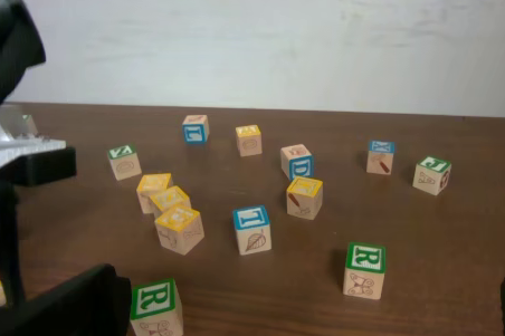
Prompt: A graduated filter darkens the photo progressively toward its bottom edge. Which of the small cube seen at (432,168) or the block seen at (363,281) gets darkened more?
Response: the block

Prompt: Because of the block seen at (363,281), which side of the frame is the risky lane, right or left?
Response: right

